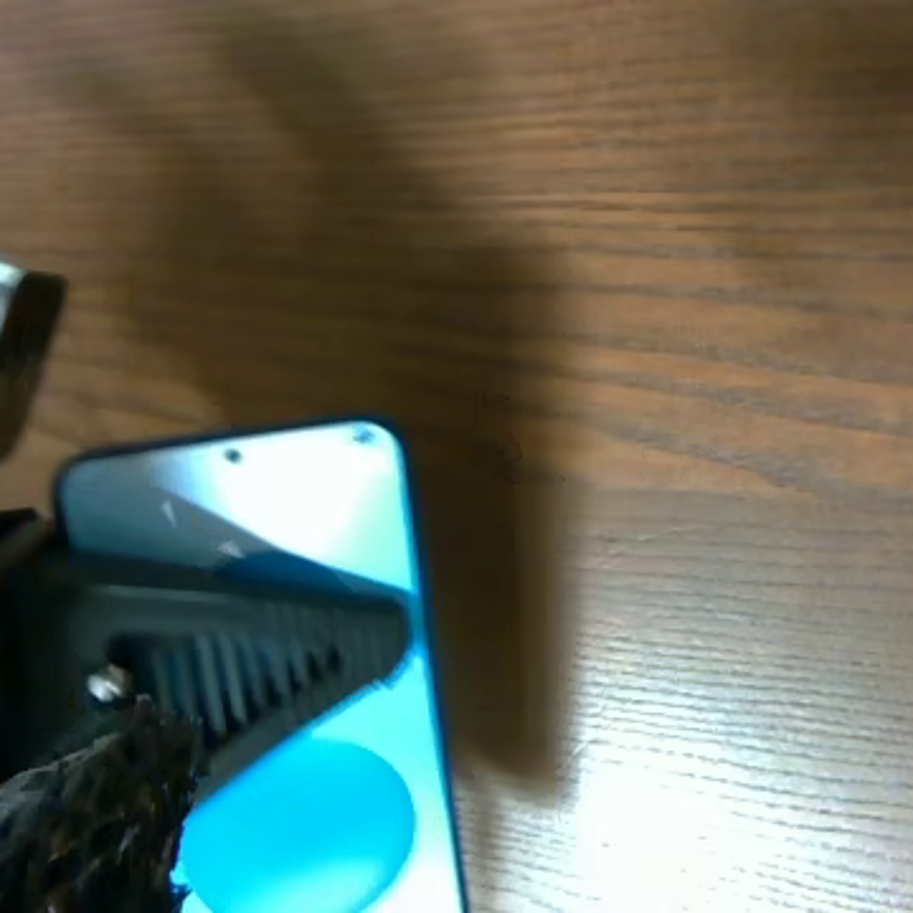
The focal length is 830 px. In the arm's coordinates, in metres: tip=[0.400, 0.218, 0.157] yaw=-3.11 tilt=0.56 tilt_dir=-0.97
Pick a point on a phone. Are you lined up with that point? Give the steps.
Phone: at (277, 505)
Going straight down, the gripper lands at: (722, 588)
Gap right in the image ~ -0.085 m
Gap up in the image ~ 0.026 m
Image right, in the arm's axes = (cos(yaw), sin(yaw)) = (cos(-3.11), sin(-3.11)) = (-1.000, -0.032)
Image up, in the arm's axes = (-sin(yaw), cos(yaw)) = (0.032, -1.000)
Move = gap right * image right + gap up * image up = -0.085 * (-1.000, -0.032) + 0.026 * (0.032, -1.000) = (0.086, -0.023) m
Goal = tip + move = (0.400, 0.218) + (0.086, -0.023) = (0.486, 0.195) m
Length of the move = sqrt(0.086**2 + (-0.023)**2) = 0.089 m
Lined up (within 0.02 m)? 0.089 >= 0.02, so no
